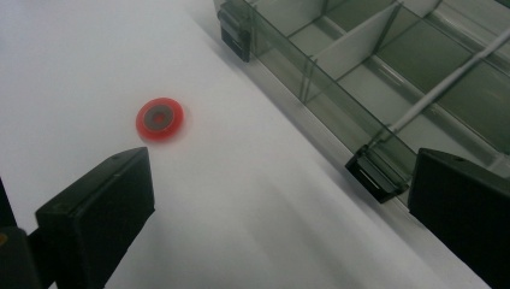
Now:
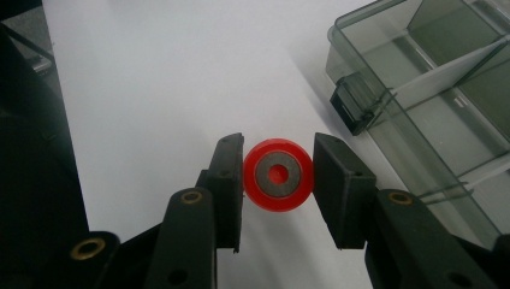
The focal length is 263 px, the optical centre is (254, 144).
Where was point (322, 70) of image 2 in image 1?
[214, 17]
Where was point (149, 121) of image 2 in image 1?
[60, 85]
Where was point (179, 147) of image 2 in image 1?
[91, 101]
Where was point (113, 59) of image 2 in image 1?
[16, 39]
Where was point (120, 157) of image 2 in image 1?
[32, 120]
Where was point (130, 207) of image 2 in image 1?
[46, 161]
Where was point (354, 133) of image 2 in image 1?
[243, 58]
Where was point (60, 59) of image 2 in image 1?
out of view
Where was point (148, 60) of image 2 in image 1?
[54, 35]
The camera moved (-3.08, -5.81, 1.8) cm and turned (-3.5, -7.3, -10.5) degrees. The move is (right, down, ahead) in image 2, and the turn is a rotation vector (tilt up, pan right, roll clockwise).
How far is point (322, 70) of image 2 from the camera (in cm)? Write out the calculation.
In image 1: (214, 17)
Lens distortion: small
Without the rotation = (214, 17) rotated by (3.5, 7.3, 10.5) degrees = (273, -5)
Shift in y = -5 - 70 = -75 px
Pixels from centre = -5 - 144 = -149 px
Depth = (focal length * move down - pixels from centre * move ahead) / shift = (263 * (-5.81) - (-149) * 1.8) / (-75) = (-1528.03 - (-268.2)) / (-75) = -1259.83 / (-75) = 16.8 cm
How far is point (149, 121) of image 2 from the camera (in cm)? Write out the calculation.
In image 1: (60, 85)
Lens distortion: small
Without the rotation = (60, 85) rotated by (3.5, 7.3, 10.5) degrees = (118, 44)
Shift in y = 44 - 121 = -77 px
Pixels from centre = 44 - 144 = -100 px
Depth = (focal length * move down - pixels from centre * move ahead) / shift = (263 * (-5.81) - (-100) * 1.8) / (-77) = (-1528.03 - (-180)) / (-77) = -1348.03 / (-77) = 17.5 cm
